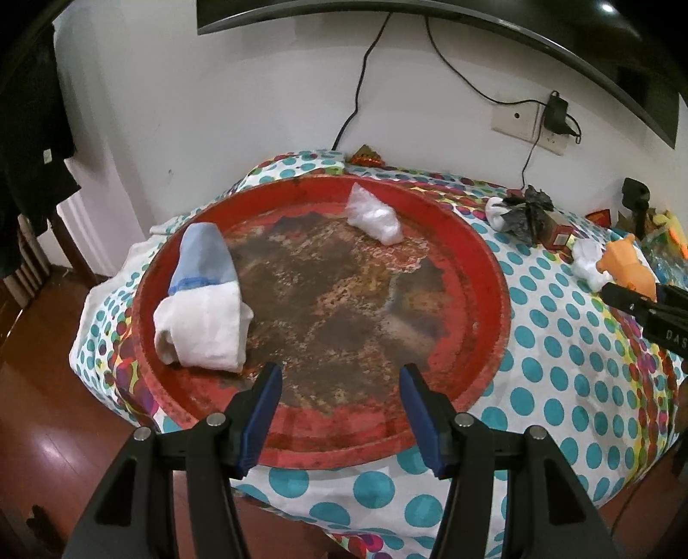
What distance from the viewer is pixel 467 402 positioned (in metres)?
0.12

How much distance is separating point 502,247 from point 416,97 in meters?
0.30

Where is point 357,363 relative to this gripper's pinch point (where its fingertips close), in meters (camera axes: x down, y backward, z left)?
(0.013, -0.051, -0.013)

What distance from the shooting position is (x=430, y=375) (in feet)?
0.57

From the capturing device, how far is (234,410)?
0.08 metres

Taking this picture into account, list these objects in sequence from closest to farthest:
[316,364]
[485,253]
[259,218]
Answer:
1. [316,364]
2. [485,253]
3. [259,218]

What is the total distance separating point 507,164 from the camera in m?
0.39

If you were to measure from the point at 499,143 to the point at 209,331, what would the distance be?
20.77 inches

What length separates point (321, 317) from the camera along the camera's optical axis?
0.21 m

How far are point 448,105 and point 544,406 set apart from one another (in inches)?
18.10

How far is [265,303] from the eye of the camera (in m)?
0.22

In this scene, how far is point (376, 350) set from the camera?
0.19 m

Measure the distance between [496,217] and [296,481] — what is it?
363mm

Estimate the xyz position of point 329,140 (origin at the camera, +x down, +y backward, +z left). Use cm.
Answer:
(-29.6, -44.0, 2.0)

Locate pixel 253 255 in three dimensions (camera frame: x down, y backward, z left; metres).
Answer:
(-0.043, -0.264, 0.089)

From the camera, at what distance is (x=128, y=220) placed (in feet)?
2.24

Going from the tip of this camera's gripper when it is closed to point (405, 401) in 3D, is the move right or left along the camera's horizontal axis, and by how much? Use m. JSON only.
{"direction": "right", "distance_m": 0.028}

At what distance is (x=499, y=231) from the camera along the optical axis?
307 millimetres

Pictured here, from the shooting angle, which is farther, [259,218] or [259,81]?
[259,81]

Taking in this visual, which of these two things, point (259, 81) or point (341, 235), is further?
point (259, 81)

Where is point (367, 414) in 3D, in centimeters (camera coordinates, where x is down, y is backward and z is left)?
(7.5, -15.6, -1.8)

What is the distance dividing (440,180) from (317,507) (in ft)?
1.57

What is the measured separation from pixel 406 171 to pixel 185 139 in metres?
0.50

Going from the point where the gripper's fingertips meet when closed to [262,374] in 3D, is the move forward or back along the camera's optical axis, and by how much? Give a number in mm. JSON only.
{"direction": "back", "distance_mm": 28}

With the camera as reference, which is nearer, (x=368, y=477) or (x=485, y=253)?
(x=368, y=477)

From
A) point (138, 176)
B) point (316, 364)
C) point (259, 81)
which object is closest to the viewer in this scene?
point (316, 364)

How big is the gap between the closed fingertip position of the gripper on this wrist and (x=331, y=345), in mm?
62
